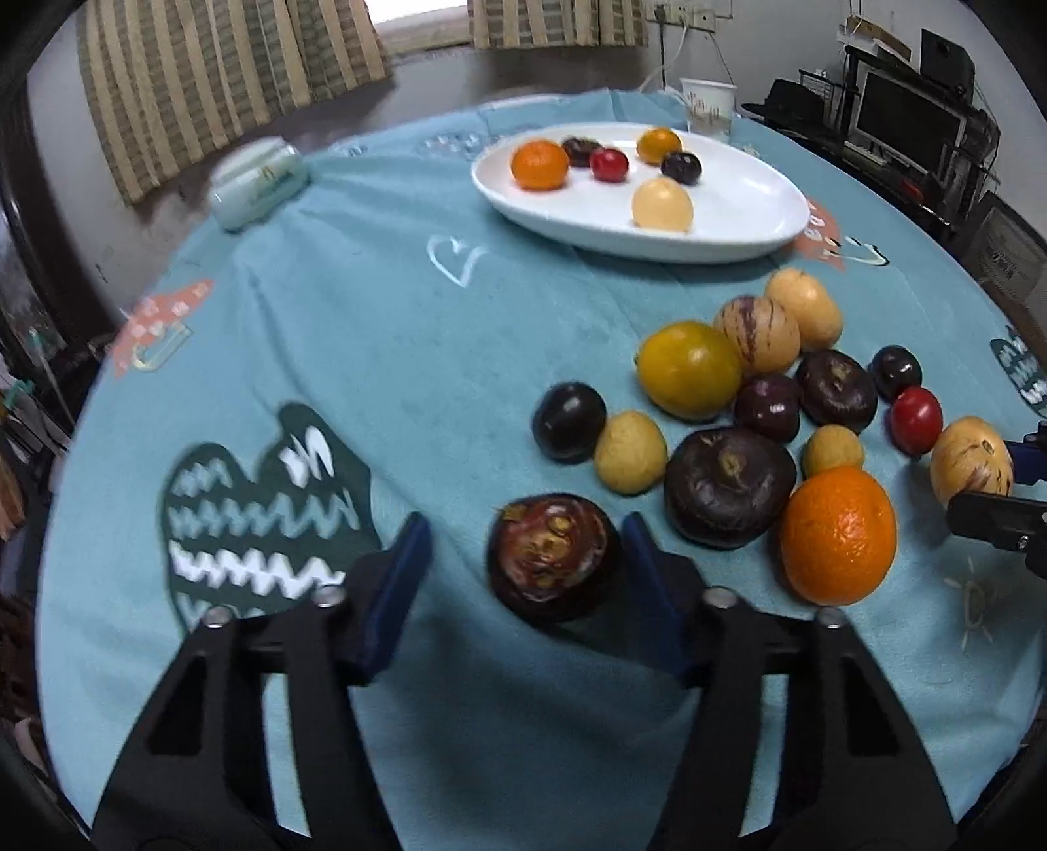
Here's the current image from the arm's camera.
(1) Which of the two, the white oval plate or the paper cup, is further from the camera?
Solution: The paper cup.
(2) What is the Euclidean distance between the white oval plate at [750, 211] and the dark fruit at [728, 480]? A rough figure will do.
Solution: ~25cm.
(3) Does the speckled yellow fruit at [630, 459] have a width larger than 1cm? (yes/no)
Solution: Yes.
(4) How far does the dark fruit at [728, 480] lie from the point of view of this shot? A rough figure will do.
Solution: ~12cm.
(5) Next, the distance between the speckled yellow fruit at [630, 459] and the paper cup at [710, 101]. A rough figure will do.
Solution: ~46cm.
